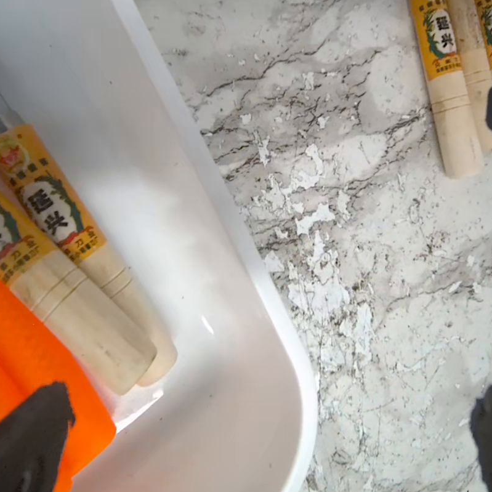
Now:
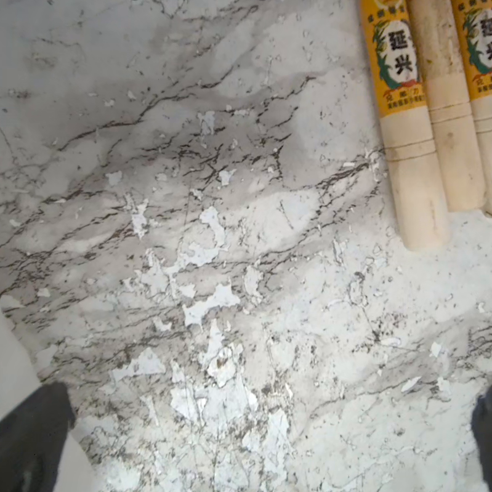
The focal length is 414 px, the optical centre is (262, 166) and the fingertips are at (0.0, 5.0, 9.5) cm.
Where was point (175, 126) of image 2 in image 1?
[287, 82]
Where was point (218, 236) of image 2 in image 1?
[319, 166]
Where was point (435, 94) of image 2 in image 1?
[467, 63]
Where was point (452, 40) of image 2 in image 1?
[477, 26]
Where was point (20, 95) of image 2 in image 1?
[180, 53]
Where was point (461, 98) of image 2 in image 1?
[485, 67]
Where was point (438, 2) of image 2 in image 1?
out of view
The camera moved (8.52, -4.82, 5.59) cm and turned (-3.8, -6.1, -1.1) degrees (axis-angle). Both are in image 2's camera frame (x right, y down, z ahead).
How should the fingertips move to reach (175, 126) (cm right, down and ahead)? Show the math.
Same point in image 1: (287, 82)
Lens distortion: small
With the camera's turn undone = (287, 82) rotated by (3.8, 6.1, 1.1) degrees = (334, 53)
Parallax in x = 334 - 175 = 159 px
Pixels from centre = 334 - 262 = 72 px
Depth = (focal length * move right - pixels from centre * move ahead) / parallax = (414 * 8.52 - 72 * 5.59) / 159 = (3527.28 - 402.48) / 159 = 3124.8 / 159 = 19.7 cm
Right of the camera = (x - centre x) * depth / focal length = (175 - 262) * 19.7 / 414 = -4.1 cm
Down from the camera = (y - centre y) * depth / focal length = (126 - 166) * 19.7 / 414 = -1.9 cm
Offset = (right, down, depth) - fingertips = (-4.1, -1.9, 19.7) - (0.0, 5.0, 9.5) = (-4.1, -6.9, 10.2) cm
Would the fingertips close on that exact spot? no
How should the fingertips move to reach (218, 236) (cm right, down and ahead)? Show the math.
Same point in image 1: (319, 166)
Lens distortion: small
With the camera's turn undone = (319, 166) rotated by (3.8, 6.1, 1.1) degrees = (365, 140)
Parallax in x = 365 - 218 = 147 px
Pixels from centre = 365 - 262 = 103 px
Depth = (focal length * move right - pixels from centre * move ahead) / parallax = (414 * 8.52 - 103 * 5.59) / 147 = (3527.28 - 575.77) / 147 = 2951.51 / 147 = 20.1 cm
Right of the camera ≈ -2.1 cm
Down from the camera ≈ 3.2 cm
Offset = (right, down, depth) - fingertips = (-2.1, 3.2, 20.1) - (0.0, 5.0, 9.5) = (-2.1, -1.8, 10.6) cm
Would the fingertips close on that exact spot? no
